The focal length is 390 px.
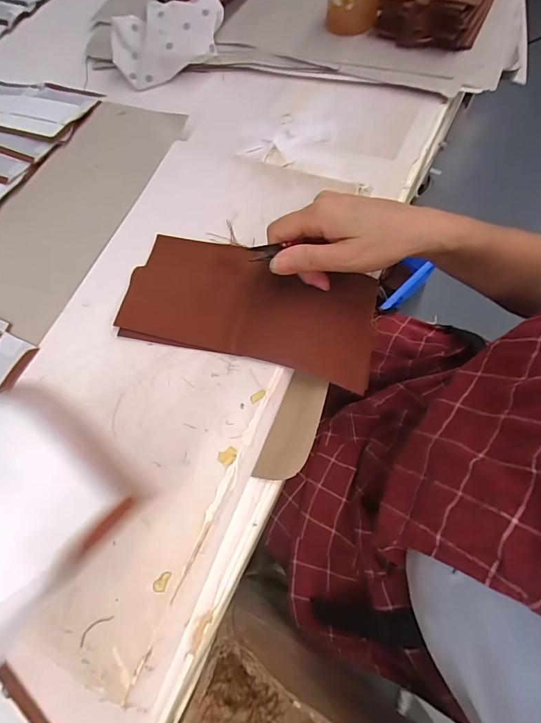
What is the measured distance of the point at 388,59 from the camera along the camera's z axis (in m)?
0.47

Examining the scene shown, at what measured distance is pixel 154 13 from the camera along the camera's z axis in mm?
482

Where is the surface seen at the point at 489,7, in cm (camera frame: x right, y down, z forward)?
(26.9, -43.7, 47.7)

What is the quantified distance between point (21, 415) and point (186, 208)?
0.29 m

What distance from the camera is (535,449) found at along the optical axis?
0.25 metres

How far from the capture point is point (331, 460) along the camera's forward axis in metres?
0.52

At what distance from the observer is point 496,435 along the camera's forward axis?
0.29m

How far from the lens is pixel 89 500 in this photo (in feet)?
0.47

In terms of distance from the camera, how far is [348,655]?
0.44 metres

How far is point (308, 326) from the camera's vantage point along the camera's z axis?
34.5 centimetres

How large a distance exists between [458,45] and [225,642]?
661mm

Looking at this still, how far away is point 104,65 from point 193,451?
56.3cm

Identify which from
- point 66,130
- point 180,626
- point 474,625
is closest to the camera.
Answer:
point 474,625

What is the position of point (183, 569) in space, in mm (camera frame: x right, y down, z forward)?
(-61, 143, 278)

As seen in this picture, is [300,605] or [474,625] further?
[300,605]

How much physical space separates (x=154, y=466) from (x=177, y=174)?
29.0 centimetres

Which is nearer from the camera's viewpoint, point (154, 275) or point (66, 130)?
point (154, 275)

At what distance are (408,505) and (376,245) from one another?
0.652 ft

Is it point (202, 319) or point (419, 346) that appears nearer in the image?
point (202, 319)

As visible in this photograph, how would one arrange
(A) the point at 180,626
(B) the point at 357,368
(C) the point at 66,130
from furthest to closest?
1. (C) the point at 66,130
2. (B) the point at 357,368
3. (A) the point at 180,626

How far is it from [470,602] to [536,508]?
0.07 m

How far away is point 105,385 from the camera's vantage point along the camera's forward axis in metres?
0.34

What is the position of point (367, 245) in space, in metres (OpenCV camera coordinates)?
(0.073, -0.090, 0.303)
